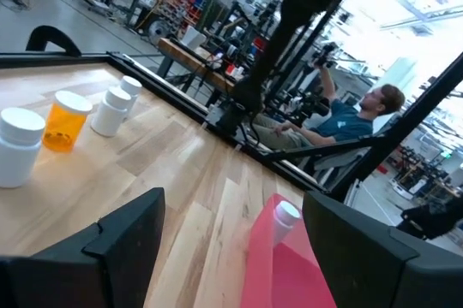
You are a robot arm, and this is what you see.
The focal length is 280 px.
Q: To stack the white cap @ [72, 102] on top of the smooth white bottle @ [288, 215], which way across the picture must the white cap @ [72, 102] be moved, left or right?
A: right
Q: Poking the white cap @ [72, 102] so it drifts away from the smooth white bottle @ [288, 215]: left or right side, as the camera sees it?
A: right
